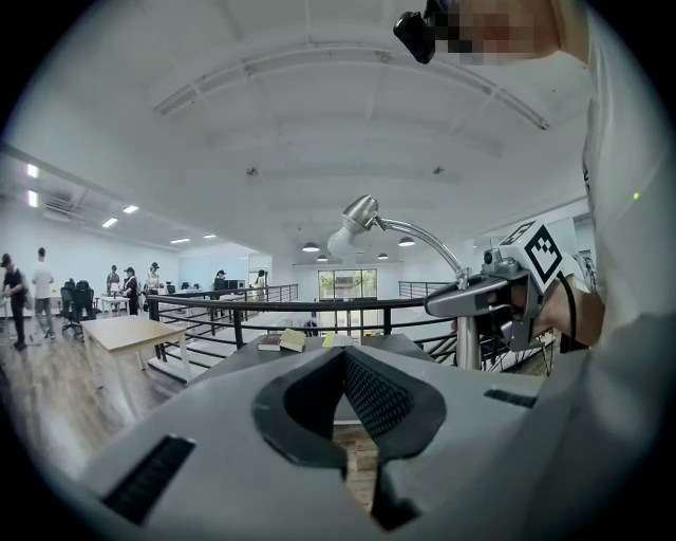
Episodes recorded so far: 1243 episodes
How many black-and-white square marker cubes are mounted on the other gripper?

There is one marker cube.

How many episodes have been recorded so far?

1243 episodes have been recorded so far.

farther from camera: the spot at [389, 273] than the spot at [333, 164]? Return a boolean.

True

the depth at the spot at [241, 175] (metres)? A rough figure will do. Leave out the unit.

3.1

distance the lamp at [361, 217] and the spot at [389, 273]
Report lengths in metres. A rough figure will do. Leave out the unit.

7.5

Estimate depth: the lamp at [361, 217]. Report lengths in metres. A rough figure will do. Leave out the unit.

0.3

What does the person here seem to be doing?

Handling a desk lamp with hand-held grippers

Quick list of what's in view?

Desk lamp, grippers, books, railing, wooden table, office chairs, people, ceiling lights

